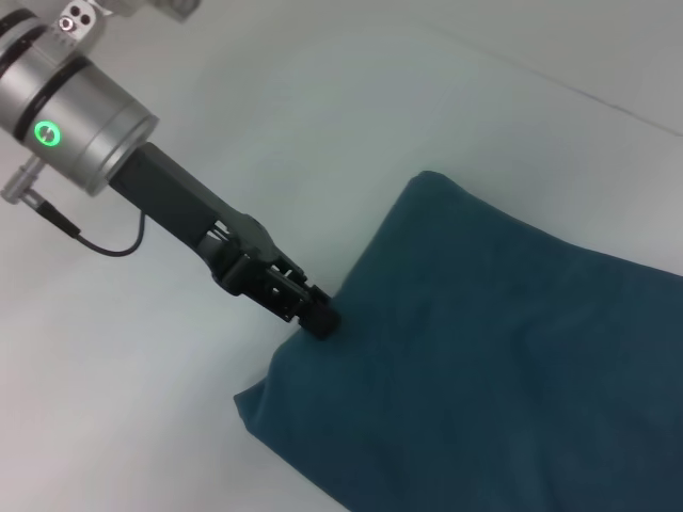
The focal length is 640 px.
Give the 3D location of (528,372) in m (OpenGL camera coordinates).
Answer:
(0.108, -0.069, -0.389)

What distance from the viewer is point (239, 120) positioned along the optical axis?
1.970ft

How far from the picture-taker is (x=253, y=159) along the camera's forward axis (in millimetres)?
564

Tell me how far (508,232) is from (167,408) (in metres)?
0.262

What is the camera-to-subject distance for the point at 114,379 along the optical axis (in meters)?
0.465

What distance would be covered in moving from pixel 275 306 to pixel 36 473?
0.703 feet

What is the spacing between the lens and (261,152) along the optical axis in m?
0.567

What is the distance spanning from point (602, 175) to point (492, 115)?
105mm

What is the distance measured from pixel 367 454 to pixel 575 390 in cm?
12.6

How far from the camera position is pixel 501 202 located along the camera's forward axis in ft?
1.551

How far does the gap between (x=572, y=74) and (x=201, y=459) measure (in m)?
0.409

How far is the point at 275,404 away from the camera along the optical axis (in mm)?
412

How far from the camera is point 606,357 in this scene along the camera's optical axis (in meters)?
0.383

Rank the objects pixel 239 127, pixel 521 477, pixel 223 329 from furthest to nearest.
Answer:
pixel 239 127 → pixel 223 329 → pixel 521 477

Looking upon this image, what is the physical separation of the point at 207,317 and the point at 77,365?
4.04 inches

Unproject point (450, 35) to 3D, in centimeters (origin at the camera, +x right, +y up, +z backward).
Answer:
(9.4, 20.4, -59.7)

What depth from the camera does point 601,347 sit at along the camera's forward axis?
15.24 inches

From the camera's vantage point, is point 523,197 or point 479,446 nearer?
point 479,446

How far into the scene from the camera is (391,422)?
1.282 feet

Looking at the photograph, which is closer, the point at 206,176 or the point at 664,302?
the point at 664,302

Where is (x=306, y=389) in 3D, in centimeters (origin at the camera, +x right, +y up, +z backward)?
(-2.7, -8.4, -41.3)

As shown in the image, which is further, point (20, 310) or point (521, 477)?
point (20, 310)

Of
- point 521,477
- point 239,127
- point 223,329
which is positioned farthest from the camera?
point 239,127
